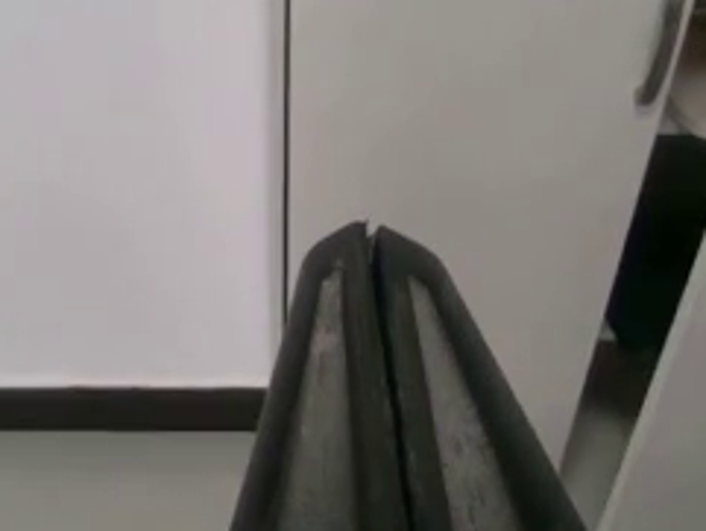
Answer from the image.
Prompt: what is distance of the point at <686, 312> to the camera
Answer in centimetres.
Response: About 63.1 cm

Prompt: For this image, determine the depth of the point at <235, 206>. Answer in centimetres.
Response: About 94.5 cm

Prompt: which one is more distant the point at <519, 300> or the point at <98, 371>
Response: The point at <98, 371>

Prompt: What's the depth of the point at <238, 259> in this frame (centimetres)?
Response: About 98.4 cm

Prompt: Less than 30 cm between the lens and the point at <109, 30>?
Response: Nope

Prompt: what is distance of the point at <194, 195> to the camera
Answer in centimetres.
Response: About 93.2 cm

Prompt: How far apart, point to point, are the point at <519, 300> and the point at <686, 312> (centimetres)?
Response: About 11.5 cm

